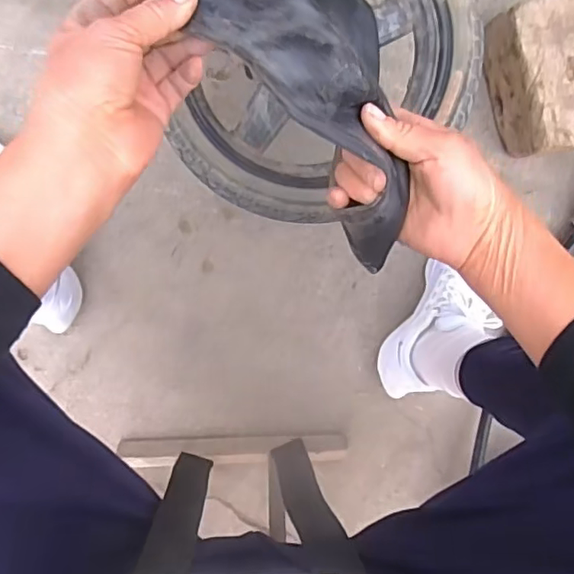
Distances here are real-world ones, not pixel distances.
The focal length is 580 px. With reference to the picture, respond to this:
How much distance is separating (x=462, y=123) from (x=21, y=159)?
436 millimetres

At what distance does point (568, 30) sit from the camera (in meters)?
0.680

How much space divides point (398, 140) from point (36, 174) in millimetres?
214

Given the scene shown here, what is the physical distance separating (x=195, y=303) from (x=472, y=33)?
1.571 feet

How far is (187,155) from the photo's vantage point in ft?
1.899

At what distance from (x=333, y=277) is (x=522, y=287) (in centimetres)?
45.2

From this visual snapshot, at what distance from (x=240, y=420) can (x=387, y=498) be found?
0.236 m

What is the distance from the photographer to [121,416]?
2.610 feet

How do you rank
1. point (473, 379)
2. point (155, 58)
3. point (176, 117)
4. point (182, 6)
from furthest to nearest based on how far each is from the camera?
point (473, 379), point (176, 117), point (155, 58), point (182, 6)

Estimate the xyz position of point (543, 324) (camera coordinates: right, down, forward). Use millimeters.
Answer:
(156, 22, 354)

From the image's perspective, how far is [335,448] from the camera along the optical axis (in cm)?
81.8

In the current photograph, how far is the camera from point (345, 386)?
0.821 metres

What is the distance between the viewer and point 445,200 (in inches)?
14.21

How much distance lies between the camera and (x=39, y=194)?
26.8 centimetres

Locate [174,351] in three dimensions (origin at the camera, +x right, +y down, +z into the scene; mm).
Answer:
(-155, 88, 800)

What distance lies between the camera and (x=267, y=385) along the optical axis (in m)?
0.811

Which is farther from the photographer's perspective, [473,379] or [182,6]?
[473,379]

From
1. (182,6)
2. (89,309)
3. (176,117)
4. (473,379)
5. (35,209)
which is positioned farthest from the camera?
(89,309)

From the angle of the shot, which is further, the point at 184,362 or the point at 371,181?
the point at 184,362

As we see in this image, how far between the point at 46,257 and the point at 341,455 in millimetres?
623

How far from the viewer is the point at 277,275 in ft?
2.607

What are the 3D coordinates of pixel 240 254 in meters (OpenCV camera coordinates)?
(-0.064, -0.045, 0.793)
